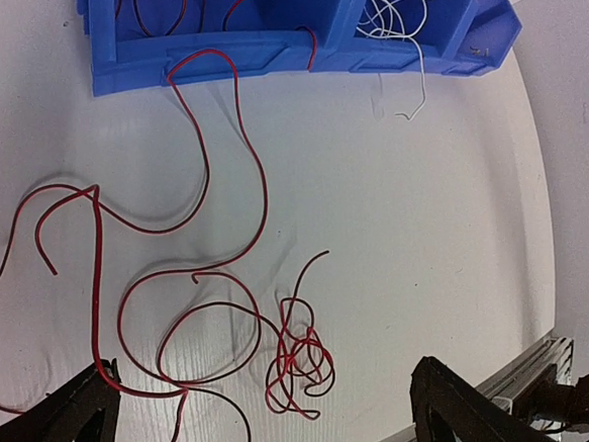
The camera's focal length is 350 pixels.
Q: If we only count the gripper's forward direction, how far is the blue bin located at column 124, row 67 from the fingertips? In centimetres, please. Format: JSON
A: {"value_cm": 10.4}
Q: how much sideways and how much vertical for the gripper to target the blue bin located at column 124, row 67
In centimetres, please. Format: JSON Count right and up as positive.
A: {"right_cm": -7.0, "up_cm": 8.6}
